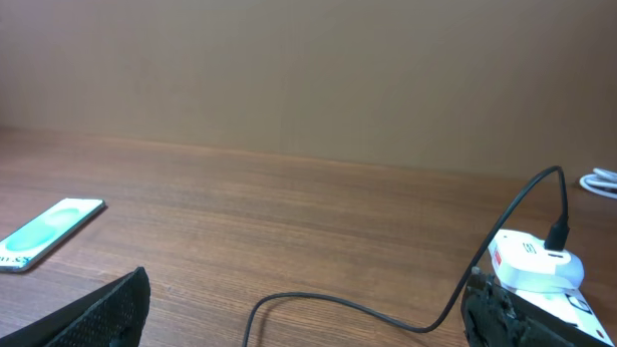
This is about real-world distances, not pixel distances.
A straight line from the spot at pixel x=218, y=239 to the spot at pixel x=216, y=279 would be 7.1 centimeters long.
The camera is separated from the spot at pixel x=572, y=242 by 41.5 centimeters.
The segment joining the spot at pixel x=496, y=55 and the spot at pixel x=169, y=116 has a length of 61.9 centimeters.
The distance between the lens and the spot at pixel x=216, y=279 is 35.0 centimeters.
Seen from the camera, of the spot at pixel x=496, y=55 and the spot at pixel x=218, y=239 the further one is the spot at pixel x=496, y=55.
